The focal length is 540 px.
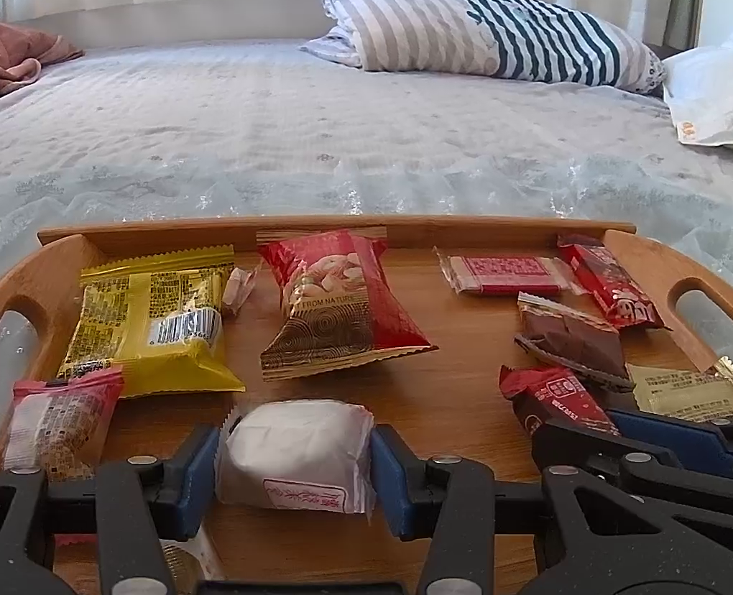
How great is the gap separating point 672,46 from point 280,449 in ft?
6.681

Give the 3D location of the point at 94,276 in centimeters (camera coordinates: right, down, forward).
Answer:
(-12.7, -1.0, 22.9)

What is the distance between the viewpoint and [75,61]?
45.47 inches

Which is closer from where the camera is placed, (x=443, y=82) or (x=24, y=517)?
(x=24, y=517)

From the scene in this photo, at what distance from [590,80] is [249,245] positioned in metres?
1.204

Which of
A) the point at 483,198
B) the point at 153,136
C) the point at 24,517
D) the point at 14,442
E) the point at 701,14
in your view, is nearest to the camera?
the point at 24,517

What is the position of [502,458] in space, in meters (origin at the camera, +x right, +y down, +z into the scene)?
(0.050, 0.057, 0.183)

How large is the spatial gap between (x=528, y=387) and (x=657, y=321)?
4.65 inches

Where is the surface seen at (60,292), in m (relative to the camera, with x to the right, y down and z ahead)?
(-0.143, -0.003, 0.223)

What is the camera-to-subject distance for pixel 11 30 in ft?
3.265

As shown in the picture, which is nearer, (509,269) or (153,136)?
(509,269)

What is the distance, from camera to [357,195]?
1.239 ft

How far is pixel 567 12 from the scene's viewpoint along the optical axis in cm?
125.7

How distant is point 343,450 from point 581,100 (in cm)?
103.8

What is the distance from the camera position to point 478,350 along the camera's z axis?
234 mm

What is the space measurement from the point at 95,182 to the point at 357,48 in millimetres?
772

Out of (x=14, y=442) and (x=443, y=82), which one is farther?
(x=443, y=82)

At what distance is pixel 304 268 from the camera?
216 millimetres

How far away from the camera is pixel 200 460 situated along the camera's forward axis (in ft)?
0.376

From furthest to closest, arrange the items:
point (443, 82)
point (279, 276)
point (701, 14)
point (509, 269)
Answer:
1. point (701, 14)
2. point (443, 82)
3. point (509, 269)
4. point (279, 276)

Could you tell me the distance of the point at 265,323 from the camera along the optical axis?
23.5cm

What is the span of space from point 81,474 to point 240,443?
0.162 feet

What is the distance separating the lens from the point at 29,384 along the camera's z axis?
0.557 ft
